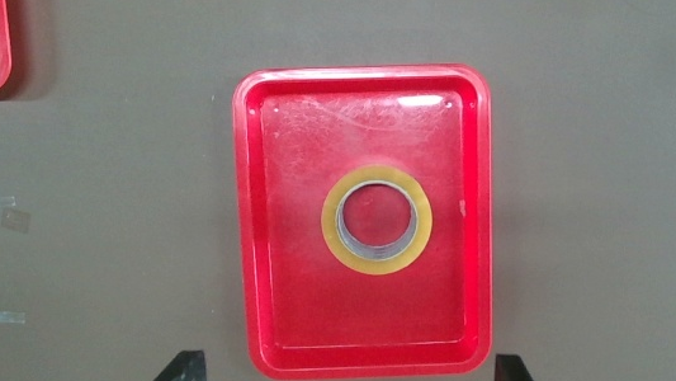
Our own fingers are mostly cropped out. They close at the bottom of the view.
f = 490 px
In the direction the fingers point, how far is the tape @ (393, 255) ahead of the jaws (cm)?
33.7 centimeters ahead.
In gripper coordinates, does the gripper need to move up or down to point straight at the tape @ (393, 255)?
You'd move down.
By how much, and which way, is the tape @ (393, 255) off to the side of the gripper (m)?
0.020 meters to the right, approximately.
